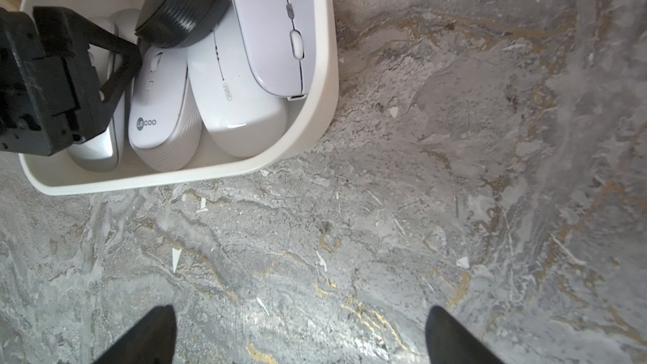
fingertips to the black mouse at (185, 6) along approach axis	13.0 cm
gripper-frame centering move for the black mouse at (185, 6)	left: 7.0 cm, up: 8.4 cm
